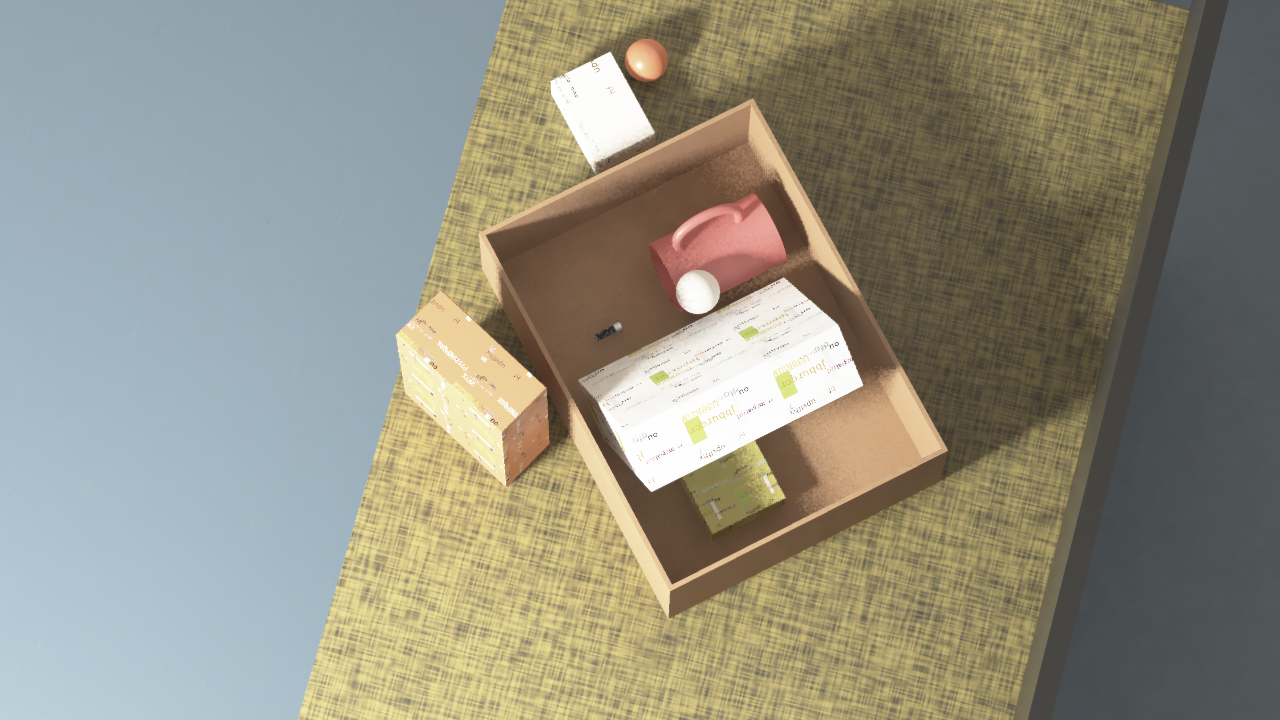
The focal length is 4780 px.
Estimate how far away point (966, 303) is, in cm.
473.2
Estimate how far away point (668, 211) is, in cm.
475.3
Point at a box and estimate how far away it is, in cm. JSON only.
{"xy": [603, 113], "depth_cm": 474.2}
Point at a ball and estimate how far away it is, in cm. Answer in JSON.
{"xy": [697, 291], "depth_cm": 462.3}
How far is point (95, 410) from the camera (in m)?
5.51
